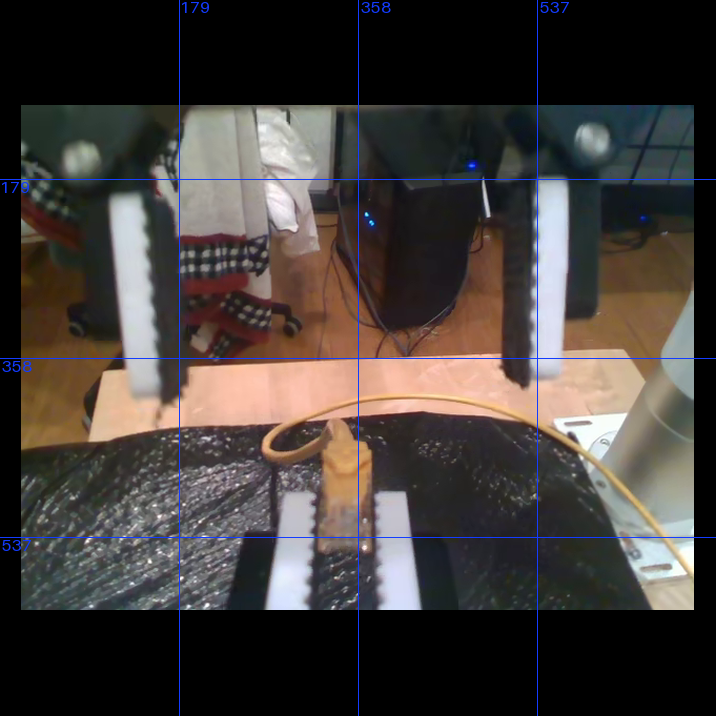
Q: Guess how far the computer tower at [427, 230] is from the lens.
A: 1.65 meters
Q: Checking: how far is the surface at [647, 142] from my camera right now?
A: 2.15 meters
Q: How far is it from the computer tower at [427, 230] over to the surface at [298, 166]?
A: 0.42 meters
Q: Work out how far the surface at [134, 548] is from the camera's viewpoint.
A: 0.45 meters
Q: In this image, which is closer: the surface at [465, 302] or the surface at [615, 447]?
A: the surface at [615, 447]
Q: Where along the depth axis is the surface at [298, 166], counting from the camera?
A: 1.38 meters
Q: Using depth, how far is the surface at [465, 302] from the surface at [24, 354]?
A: 1.26 meters
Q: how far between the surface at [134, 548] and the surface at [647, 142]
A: 2.21 meters
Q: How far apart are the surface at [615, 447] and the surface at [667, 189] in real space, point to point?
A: 2.19 meters
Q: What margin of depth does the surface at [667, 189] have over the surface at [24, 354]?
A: 0.77 meters
